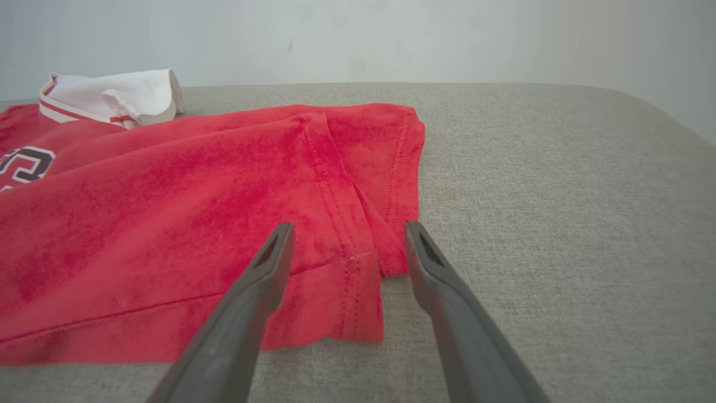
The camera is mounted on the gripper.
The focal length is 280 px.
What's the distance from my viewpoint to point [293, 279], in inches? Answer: 4.7
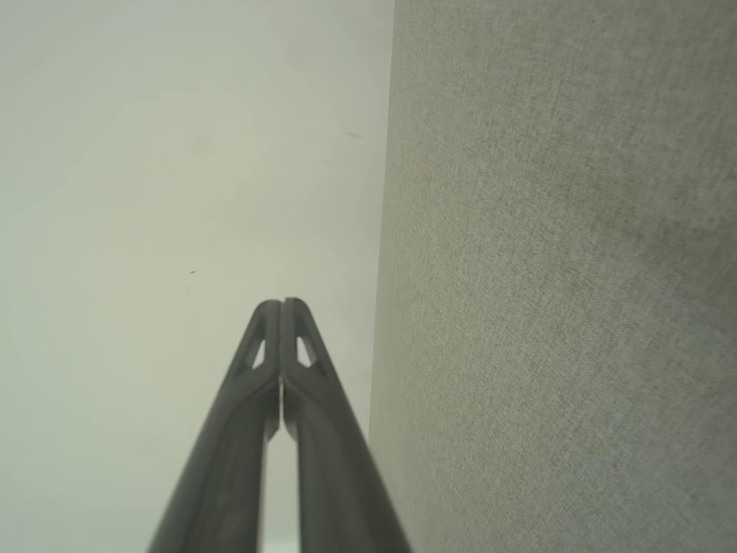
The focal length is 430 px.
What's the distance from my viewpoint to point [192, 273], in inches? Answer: 21.8
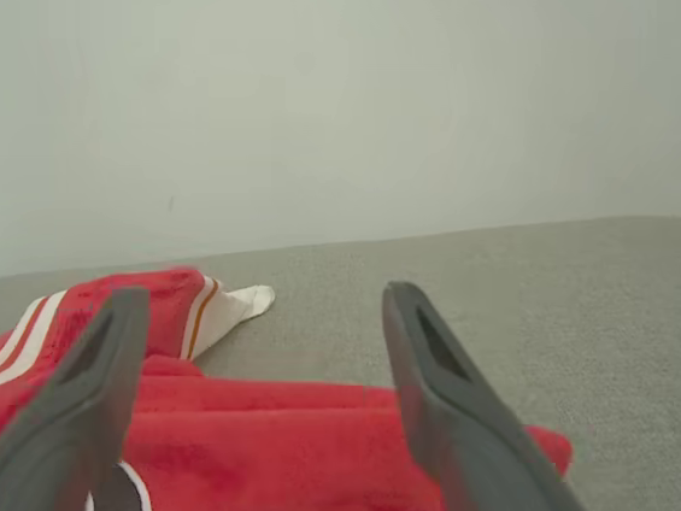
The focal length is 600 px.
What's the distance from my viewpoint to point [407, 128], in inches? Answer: 24.5
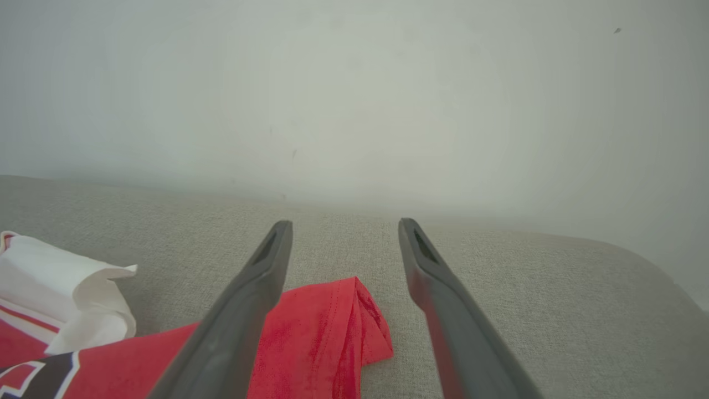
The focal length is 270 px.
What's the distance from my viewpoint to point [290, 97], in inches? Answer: 15.1
